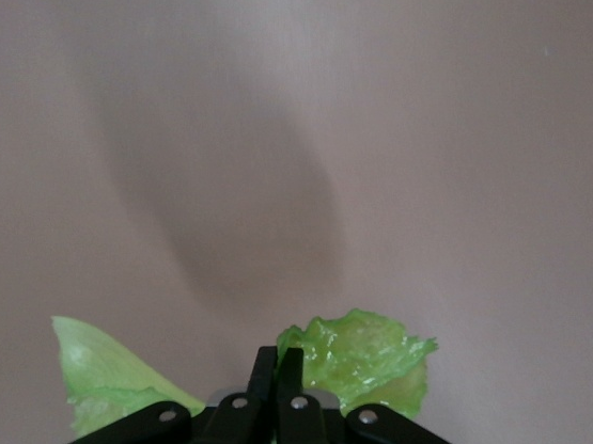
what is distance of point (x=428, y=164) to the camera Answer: 300 mm
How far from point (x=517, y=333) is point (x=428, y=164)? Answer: 149 mm
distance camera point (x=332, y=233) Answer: 311 mm
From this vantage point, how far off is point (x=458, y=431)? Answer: 326 mm
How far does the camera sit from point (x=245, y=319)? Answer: 324 mm
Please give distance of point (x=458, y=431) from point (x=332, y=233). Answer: 193 mm
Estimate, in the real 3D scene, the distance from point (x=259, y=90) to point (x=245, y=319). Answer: 174 mm
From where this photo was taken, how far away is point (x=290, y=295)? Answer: 319 mm
